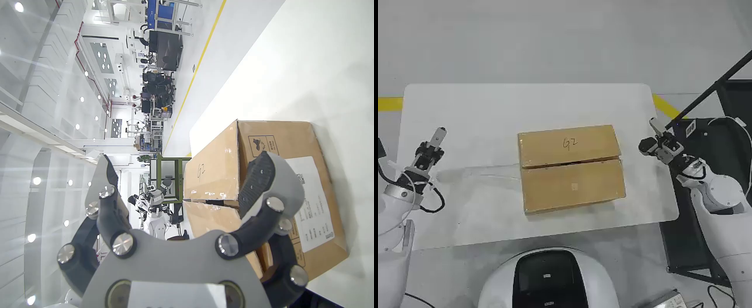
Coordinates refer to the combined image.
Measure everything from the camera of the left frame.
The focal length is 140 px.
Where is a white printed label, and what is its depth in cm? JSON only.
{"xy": [312, 210], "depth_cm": 20.0}
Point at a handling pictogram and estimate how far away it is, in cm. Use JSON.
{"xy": [262, 145], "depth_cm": 21.4}
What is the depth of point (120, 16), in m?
4.23
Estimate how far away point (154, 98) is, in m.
4.90
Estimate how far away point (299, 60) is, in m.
0.26
